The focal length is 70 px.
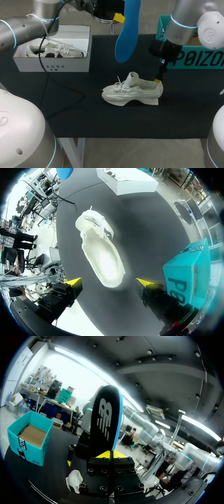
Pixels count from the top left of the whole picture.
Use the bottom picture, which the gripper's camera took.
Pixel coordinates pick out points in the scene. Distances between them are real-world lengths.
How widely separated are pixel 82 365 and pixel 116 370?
4.771 feet

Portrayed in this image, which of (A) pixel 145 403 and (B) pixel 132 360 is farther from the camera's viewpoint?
(A) pixel 145 403

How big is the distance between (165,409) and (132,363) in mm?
2954

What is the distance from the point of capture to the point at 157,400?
3.56 m

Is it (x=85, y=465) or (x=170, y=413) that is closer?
(x=85, y=465)

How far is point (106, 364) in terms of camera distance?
248.0cm

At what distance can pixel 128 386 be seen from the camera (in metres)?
3.63

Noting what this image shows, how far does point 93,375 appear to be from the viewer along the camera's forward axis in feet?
8.88

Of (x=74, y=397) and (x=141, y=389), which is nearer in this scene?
(x=74, y=397)

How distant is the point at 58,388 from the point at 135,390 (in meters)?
3.89

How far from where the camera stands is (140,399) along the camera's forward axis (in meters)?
4.39

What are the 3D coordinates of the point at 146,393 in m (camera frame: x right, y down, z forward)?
(1.953, -1.636, 3.737)

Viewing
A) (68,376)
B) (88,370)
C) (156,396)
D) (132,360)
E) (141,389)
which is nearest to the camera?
(132,360)

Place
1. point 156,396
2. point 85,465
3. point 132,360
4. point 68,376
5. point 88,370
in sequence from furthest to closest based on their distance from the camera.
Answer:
1. point 156,396
2. point 88,370
3. point 68,376
4. point 132,360
5. point 85,465

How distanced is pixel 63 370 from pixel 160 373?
11.948 ft

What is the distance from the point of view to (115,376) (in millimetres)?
2989

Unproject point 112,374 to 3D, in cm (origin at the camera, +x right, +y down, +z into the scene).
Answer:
(-0.6, -216.8, 284.5)

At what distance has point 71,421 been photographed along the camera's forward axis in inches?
93.12

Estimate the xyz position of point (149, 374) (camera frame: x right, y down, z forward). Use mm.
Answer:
(1466, -1918, 2237)

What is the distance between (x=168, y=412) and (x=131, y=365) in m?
3.65

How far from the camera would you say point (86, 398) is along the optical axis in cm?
291.2

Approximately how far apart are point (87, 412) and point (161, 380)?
10.356 ft

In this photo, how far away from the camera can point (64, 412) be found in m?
2.33
